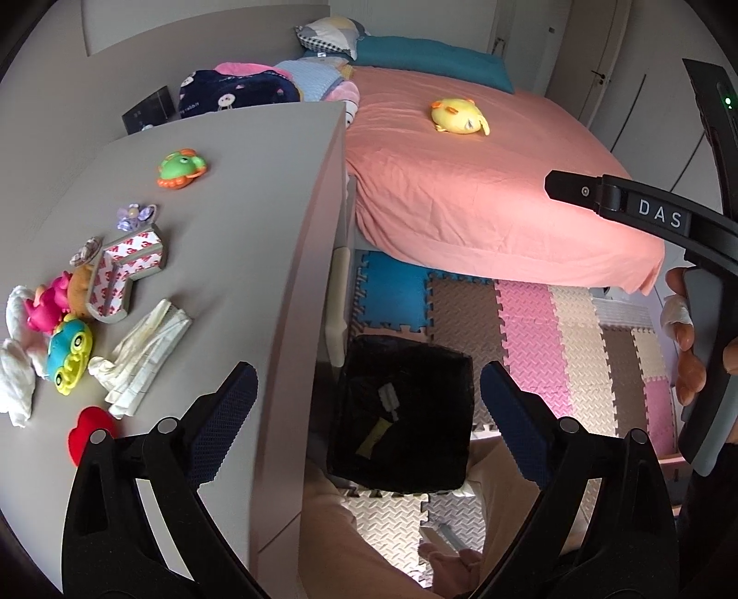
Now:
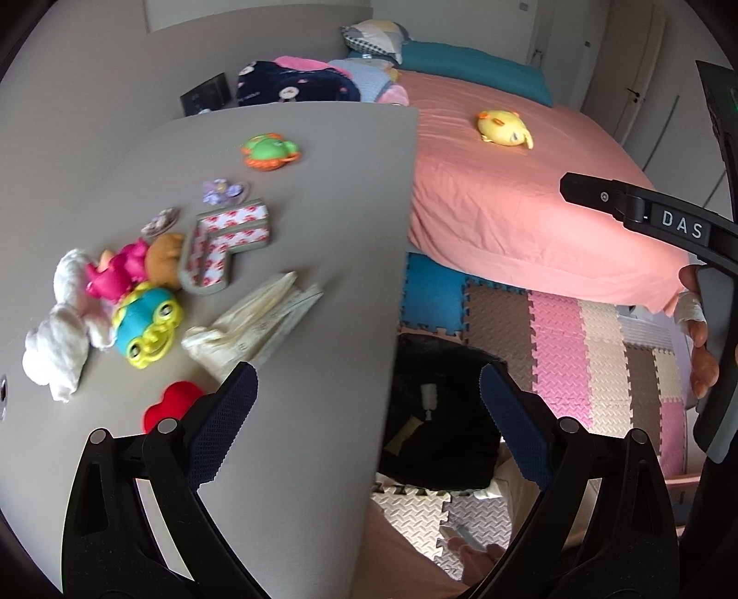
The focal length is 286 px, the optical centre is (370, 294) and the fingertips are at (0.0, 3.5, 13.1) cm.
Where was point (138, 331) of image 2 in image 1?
[60, 361]
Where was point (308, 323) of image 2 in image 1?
[185, 348]
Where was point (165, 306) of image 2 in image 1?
[77, 337]
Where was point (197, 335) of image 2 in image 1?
[96, 364]
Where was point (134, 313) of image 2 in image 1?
[57, 344]
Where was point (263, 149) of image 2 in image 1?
[171, 168]
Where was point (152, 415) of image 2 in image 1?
[73, 438]
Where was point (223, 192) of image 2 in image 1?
[134, 217]
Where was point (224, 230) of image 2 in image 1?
[127, 258]
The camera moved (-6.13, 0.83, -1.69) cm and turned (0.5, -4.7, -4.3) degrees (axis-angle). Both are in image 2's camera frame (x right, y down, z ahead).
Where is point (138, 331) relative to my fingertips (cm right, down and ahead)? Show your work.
In image 1: (60, 361)
Lens distortion: too large to triangulate
Estimated depth ≈ 13.0 cm
Right of the camera ≈ -14.2 cm
Down from the camera ≈ 2.2 cm
Offset = (right, down, depth) - fingertips = (-14.2, 2.2, 13.0) - (0.0, 3.5, 13.1) = (-14.2, -1.3, -0.1) cm
Between the fingers? no
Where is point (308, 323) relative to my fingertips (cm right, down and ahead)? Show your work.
In image 1: (185, 348)
Lens distortion: too large to triangulate
Estimated depth ≈ 16.8 cm
Right of the camera = (x - centre x) * depth / focal length = (308 - 370) * 16.8 / 286 = -3.6 cm
Down from the camera = (y - centre y) * depth / focal length = (323 - 294) * 16.8 / 286 = 1.7 cm
Offset = (right, down, depth) - fingertips = (-3.6, 1.7, 16.8) - (0.0, 3.5, 13.1) = (-3.6, -1.8, 3.7) cm
Between the fingers? no
